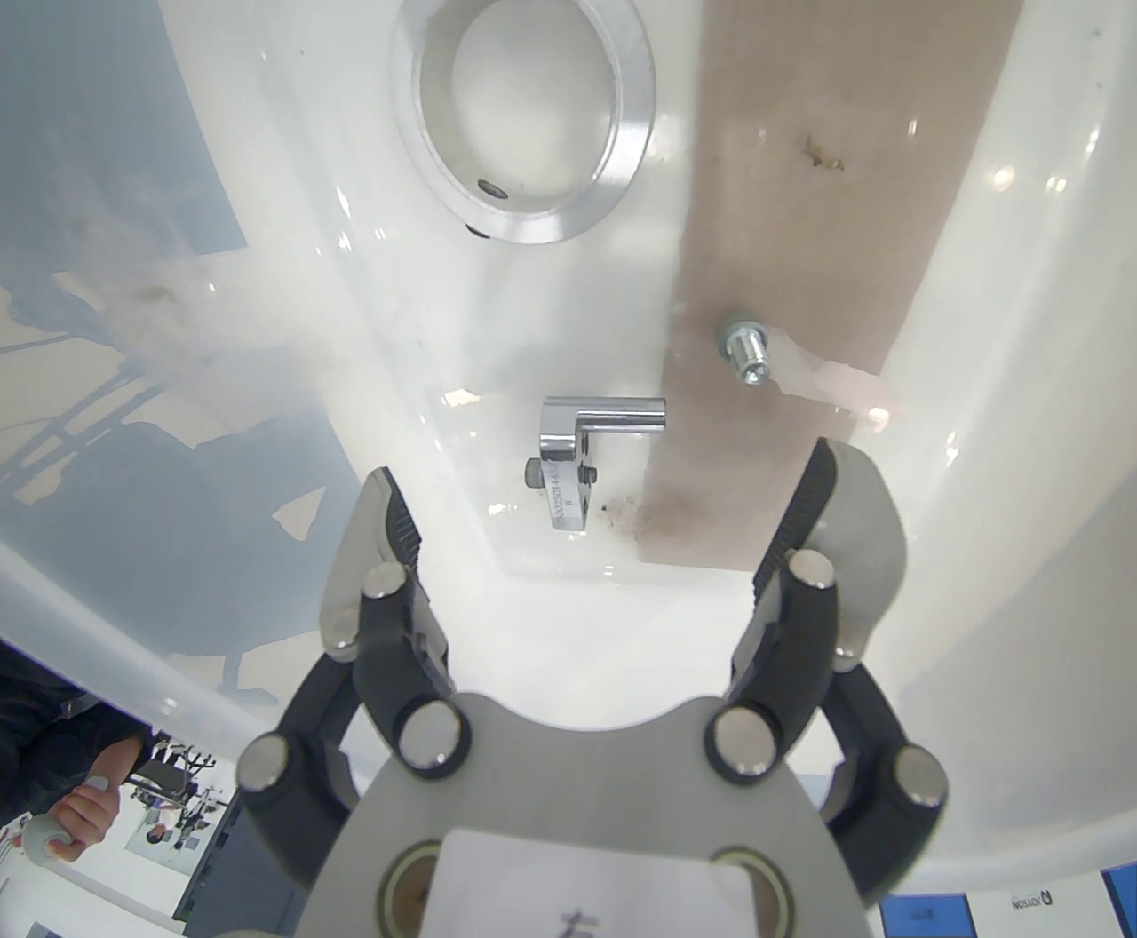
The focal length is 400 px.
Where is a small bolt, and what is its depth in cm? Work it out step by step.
Location: (743, 340)
Edges: (721, 355), (767, 351)
Size in pixels = sqrt((767 - 721)^2 + (355 - 351)^2) = 46 px
True size: about 1.2 cm
Depth = focal length * true size / size in pixels = 400 * 1.2 / 46 = 10.4 cm
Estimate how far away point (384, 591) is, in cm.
8.0
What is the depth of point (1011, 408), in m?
0.125
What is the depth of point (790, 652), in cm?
6.8
